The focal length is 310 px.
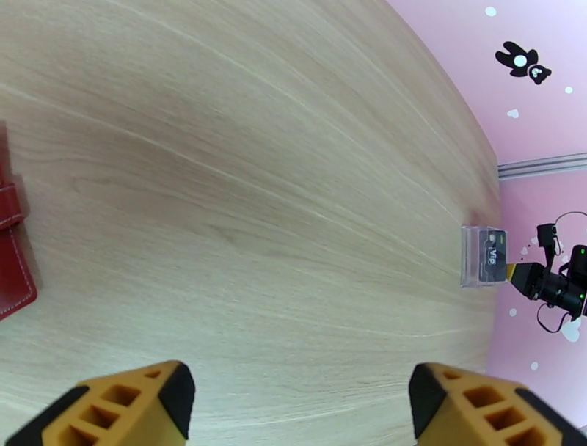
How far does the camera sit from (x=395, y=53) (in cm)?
38.1

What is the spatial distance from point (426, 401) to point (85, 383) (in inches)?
4.02

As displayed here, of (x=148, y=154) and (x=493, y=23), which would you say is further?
(x=493, y=23)

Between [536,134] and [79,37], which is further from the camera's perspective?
[536,134]

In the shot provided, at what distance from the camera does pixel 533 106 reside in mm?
513

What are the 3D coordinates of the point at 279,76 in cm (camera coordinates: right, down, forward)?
(-1.5, -13.0, 23.9)

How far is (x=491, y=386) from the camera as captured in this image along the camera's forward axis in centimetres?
6.7

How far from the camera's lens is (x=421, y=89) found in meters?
0.420

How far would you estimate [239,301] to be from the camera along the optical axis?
0.675ft

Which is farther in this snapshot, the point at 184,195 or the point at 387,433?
the point at 387,433

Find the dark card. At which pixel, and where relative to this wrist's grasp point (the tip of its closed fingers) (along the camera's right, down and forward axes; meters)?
(492, 257), offset (0.347, 0.000, 0.376)

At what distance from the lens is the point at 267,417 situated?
0.210m

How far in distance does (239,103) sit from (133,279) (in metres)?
0.145

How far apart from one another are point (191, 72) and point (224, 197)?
0.095 metres

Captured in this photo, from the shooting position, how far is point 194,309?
0.184 meters

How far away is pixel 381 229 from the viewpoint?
31.4 cm

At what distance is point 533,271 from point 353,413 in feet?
1.377

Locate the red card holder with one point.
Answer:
(10, 249)

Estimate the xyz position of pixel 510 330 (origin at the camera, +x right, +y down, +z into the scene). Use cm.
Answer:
(58.4, 27.6, 65.2)
